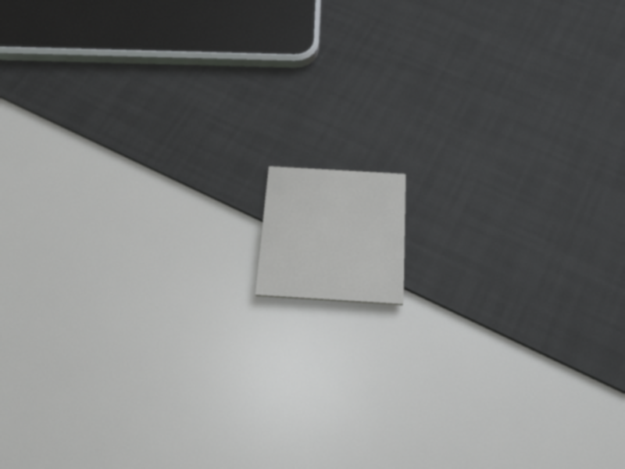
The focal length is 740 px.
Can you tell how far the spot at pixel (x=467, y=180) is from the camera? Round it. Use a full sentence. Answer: The spot at pixel (x=467, y=180) sits 31 centimetres from the camera.
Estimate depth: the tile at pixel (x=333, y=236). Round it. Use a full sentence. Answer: The tile at pixel (x=333, y=236) has a depth from the camera of 30 centimetres.
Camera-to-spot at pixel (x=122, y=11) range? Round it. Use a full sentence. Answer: The distance from the camera to the spot at pixel (x=122, y=11) comes out to 34 centimetres.
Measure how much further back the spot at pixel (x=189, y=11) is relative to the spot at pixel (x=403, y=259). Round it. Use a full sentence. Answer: The depth offset of the spot at pixel (x=189, y=11) relative to the spot at pixel (x=403, y=259) is 4 centimetres.
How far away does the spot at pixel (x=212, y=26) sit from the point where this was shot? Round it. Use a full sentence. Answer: The spot at pixel (x=212, y=26) sits 33 centimetres from the camera.
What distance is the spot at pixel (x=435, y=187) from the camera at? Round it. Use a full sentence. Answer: The z-distance from the camera to the spot at pixel (x=435, y=187) is 31 centimetres.
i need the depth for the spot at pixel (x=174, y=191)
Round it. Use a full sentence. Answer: From where the picture was taken, the spot at pixel (x=174, y=191) is about 31 centimetres away.
